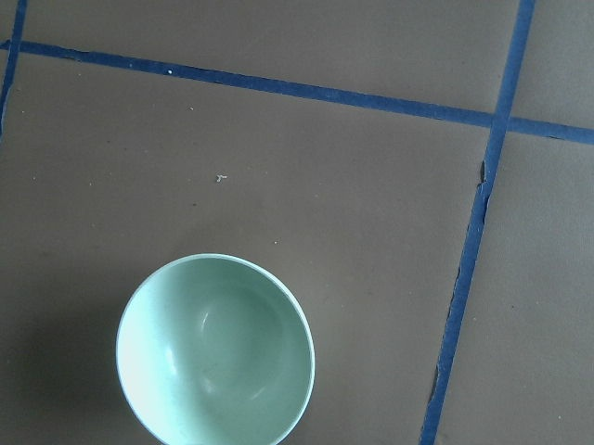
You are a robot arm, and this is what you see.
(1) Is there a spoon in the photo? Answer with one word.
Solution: No
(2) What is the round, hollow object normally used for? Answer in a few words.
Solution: Holding or serving food
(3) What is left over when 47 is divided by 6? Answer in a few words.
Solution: A remainder of 5
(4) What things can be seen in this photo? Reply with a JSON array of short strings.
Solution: ["pale green bowl", "grey surface", "blue lines"]
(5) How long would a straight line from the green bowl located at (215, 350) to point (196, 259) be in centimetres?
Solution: 8.3 centimeters
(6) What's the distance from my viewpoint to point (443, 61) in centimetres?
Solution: 30.2 centimeters
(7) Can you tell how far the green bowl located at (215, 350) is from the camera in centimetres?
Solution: 31.9 centimeters
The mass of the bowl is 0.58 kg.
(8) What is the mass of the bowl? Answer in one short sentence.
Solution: The bowl has a mass of 0.58 kg.
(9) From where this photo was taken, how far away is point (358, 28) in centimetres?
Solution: 31.2 centimeters
